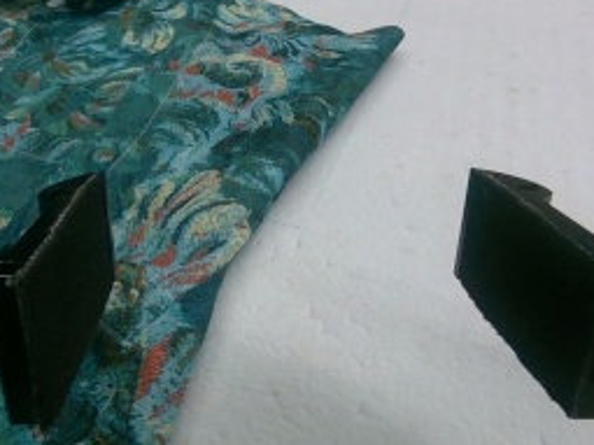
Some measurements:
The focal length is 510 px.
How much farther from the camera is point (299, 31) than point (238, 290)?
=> 11cm
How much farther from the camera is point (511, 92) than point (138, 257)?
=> 8cm
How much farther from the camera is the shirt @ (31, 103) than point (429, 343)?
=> 8cm
